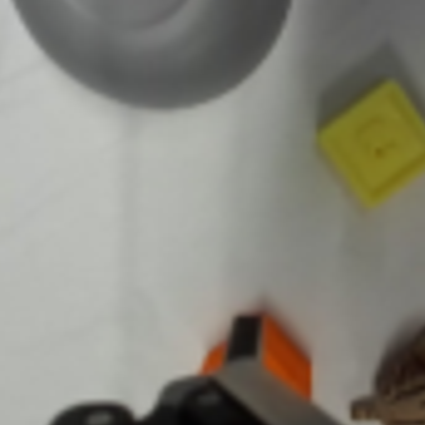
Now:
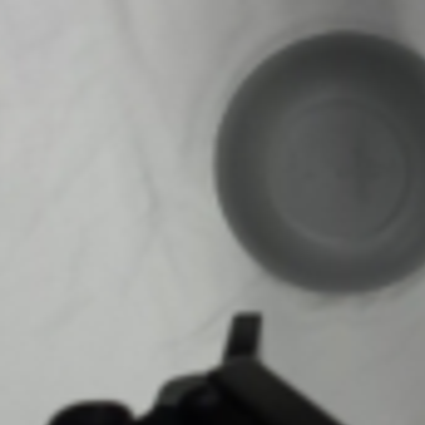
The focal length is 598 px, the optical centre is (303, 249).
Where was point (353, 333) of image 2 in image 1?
[125, 152]
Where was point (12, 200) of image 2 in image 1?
out of view
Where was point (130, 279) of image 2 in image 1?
out of view
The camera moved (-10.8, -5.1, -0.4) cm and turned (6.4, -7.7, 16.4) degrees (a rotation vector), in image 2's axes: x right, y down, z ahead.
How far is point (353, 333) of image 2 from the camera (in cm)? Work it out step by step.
In image 1: (125, 152)
Lens distortion: small
Without the rotation = (125, 152) rotated by (-6.4, 7.7, -16.4) degrees = (200, 262)
Shift in x = 200 - 353 = -153 px
Pixels from centre = 200 - 303 = -103 px
Depth = (focal length × move right - pixels from centre × move ahead) / shift = (598 × (-10.8) - (-103) × (-0.4)) / (-153) = (-6458.4 - 41.2) / (-153) = -6499.6 / (-153) = 42.5 cm
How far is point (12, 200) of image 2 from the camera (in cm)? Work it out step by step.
In image 1: out of view, so can't triangulate
Estimated depth ≈ 42.8 cm
